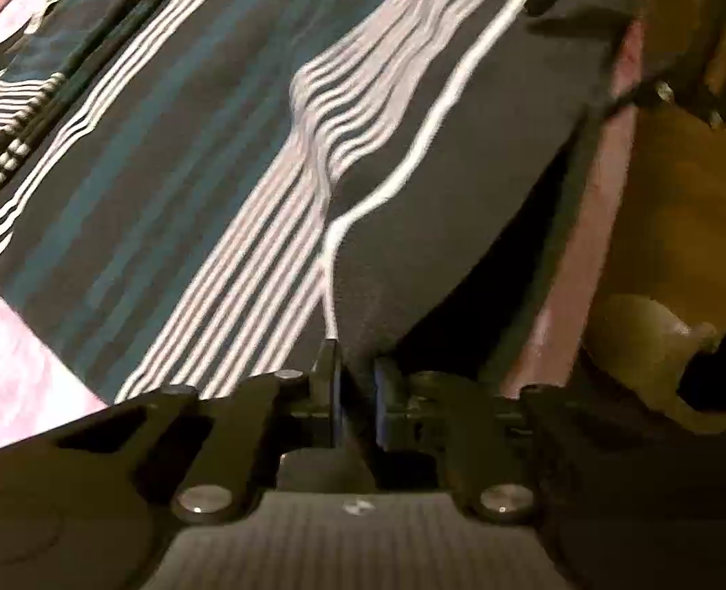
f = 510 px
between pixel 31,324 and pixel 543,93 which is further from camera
pixel 31,324

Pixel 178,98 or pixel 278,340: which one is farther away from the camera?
pixel 178,98

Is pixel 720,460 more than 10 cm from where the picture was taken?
nope

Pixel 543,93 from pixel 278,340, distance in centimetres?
roughly 16.5 cm

